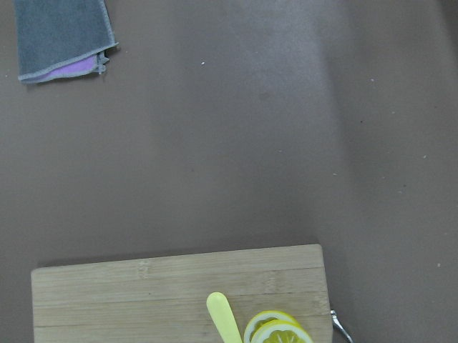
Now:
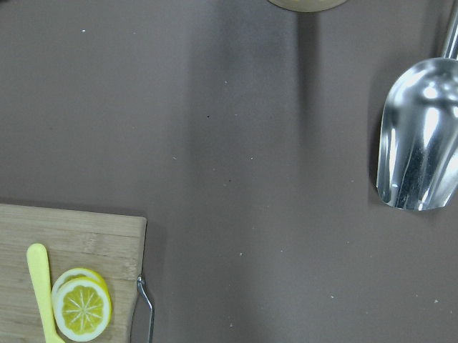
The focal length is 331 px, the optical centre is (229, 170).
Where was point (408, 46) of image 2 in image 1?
out of view
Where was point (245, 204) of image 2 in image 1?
[430, 209]
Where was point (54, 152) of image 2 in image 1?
[202, 193]
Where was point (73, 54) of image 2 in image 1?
[197, 89]
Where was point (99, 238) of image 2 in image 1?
[279, 275]
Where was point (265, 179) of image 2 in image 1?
[446, 176]
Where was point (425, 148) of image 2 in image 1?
out of view
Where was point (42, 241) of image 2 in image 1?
[218, 288]
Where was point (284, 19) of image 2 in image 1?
out of view
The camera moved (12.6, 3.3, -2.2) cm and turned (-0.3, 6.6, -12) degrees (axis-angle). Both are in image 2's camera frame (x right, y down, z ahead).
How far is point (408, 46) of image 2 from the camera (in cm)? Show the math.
In image 1: out of view, so can't triangulate
Depth ≈ 36.4 cm
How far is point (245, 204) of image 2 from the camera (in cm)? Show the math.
In image 1: (430, 209)
Lens distortion: small
With the camera's turn undone = (430, 209) rotated by (0.3, -6.6, 12) degrees = (370, 240)
Disparity in x = 370 − 245 = 125 px
Pixels from centre = 370 − 229 = 141 px
Depth = (focal length × move right − pixels from centre × move ahead) ÷ disparity = (331 × 12.6 − 141 × (-2.2)) ÷ 125 = (4170.6 − (-310.2)) ÷ 125 = 4480.8 ÷ 125 = 35.8 cm
